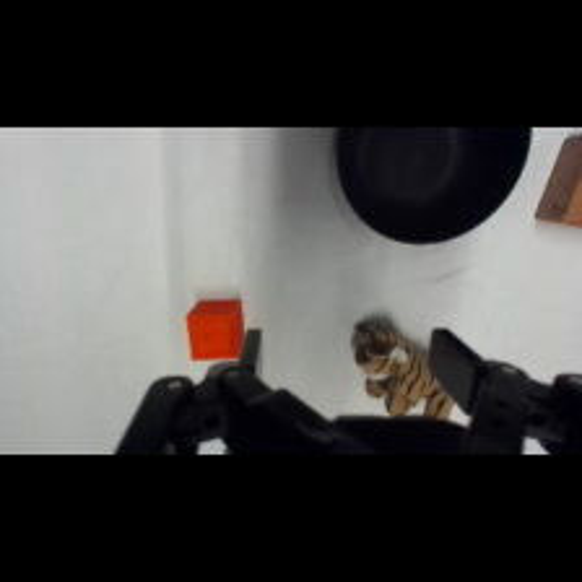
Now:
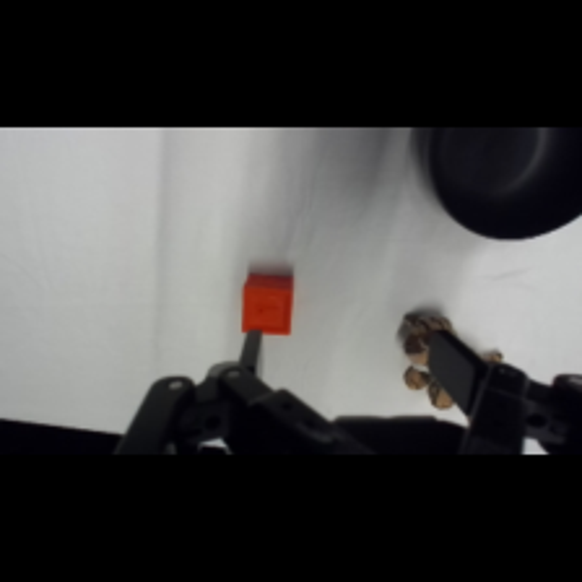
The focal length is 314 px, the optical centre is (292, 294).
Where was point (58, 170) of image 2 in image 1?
[2, 224]
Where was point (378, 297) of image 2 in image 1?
[326, 311]
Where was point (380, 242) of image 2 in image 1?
[319, 258]
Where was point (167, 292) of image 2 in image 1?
[122, 328]
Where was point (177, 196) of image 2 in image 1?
[118, 235]
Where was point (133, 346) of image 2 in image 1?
[96, 384]
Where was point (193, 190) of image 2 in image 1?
[132, 229]
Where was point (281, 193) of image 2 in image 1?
[216, 222]
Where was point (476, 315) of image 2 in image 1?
[425, 318]
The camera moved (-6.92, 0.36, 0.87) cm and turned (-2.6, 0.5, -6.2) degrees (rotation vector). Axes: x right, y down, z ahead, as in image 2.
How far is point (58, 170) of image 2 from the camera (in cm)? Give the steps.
Same point in image 1: (2, 224)
Lens distortion: small
Corrected for the turn = (2, 224) rotated by (2.6, -0.5, 6.2) degrees = (3, 176)
Disparity in x = 3 - 58 = -55 px
Pixels from centre = 3 - 292 = -289 px
Depth = (focal length * move right - pixels from centre * move ahead) / disparity = (314 * (-6.92) - (-289) * 0.87) / (-55) = (-2172.88 - (-251.43)) / (-55) = -1921.45 / (-55) = 34.9 cm
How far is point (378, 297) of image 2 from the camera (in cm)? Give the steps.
Same point in image 1: (326, 311)
Lens distortion: small
Corrected for the turn = (326, 311) rotated by (2.6, -0.5, 6.2) degrees = (322, 300)
Disparity in x = 322 - 378 = -56 px
Pixels from centre = 322 - 292 = 30 px
Depth = (focal length * move right - pixels from centre * move ahead) / disparity = (314 * (-6.92) - 30 * 0.87) / (-56) = (-2172.88 - 26.1) / (-56) = -2198.98 / (-56) = 39.3 cm
